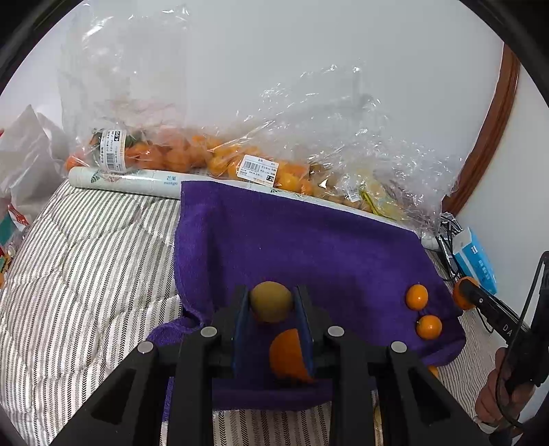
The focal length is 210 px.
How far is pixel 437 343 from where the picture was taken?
186mm

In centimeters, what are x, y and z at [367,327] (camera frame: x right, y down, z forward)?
(10.1, 9.3, 19.0)

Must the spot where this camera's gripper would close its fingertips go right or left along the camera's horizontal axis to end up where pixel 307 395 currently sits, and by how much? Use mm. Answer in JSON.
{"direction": "right", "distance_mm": 24}

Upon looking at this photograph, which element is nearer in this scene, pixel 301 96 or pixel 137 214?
pixel 137 214

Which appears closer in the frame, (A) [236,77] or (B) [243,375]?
(B) [243,375]

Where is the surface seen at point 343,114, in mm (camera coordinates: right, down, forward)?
(123, -209, 298)

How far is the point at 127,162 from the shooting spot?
0.197 meters

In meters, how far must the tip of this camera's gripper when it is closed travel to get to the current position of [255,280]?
0.066

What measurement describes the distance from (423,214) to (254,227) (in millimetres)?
298

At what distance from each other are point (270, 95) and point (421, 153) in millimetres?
286

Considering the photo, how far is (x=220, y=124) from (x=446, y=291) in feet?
1.378

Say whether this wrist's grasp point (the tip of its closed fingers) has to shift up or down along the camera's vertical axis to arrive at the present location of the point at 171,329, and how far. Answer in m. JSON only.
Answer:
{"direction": "down", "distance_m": 0.020}

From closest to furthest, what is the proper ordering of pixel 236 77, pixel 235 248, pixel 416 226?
pixel 235 248
pixel 236 77
pixel 416 226

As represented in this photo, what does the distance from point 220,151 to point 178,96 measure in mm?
111

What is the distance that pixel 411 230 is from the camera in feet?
0.995

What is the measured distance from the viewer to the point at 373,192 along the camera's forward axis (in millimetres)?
309

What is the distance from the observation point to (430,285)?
24.0 cm

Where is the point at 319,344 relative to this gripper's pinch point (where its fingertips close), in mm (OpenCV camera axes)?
(19, 7, -57)

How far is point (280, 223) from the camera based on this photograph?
246 millimetres

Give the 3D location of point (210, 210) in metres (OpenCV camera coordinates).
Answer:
(-0.058, -0.027, 0.198)

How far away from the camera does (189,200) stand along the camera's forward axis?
0.647 feet

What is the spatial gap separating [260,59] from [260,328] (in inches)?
13.24

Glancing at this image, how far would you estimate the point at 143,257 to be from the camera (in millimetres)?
179

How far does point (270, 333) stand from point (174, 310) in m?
0.082

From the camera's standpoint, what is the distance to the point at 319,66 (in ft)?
0.724

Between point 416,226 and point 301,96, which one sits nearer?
point 301,96

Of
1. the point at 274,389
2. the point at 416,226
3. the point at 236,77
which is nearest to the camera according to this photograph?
the point at 274,389
